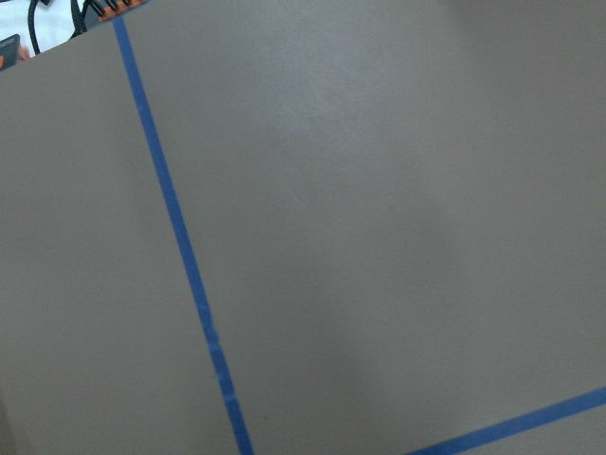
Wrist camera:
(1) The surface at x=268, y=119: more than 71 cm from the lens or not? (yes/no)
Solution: no
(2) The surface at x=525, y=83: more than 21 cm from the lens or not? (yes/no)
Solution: yes
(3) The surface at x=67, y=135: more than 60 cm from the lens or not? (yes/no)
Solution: no
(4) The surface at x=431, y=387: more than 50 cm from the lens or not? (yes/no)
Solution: no
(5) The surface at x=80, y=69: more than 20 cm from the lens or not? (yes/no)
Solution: yes
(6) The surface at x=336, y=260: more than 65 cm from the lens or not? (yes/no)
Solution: no
